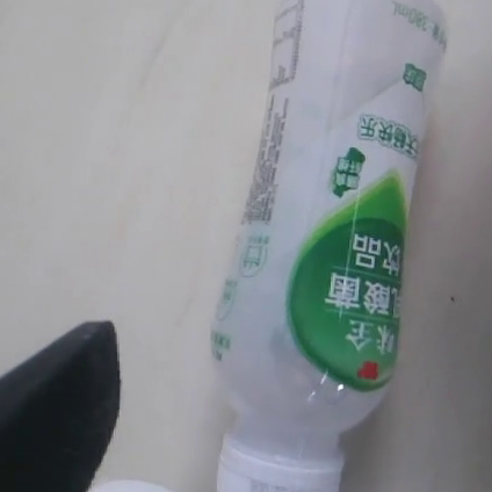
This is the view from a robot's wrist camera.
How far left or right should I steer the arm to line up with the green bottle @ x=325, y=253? It's 0.3 cm to the right.
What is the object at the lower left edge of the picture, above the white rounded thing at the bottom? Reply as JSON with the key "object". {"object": "dark gripper finger"}
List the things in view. A plastic bottle with a white cap, a black gripper finger, part of a white rounded object and a pale surface.
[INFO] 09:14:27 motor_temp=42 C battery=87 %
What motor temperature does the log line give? The motor temperature is 42 C.
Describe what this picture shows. A plastic drink bottle with a green and white label lies upside down in view on a pale surface, with a dark object at the left edge.
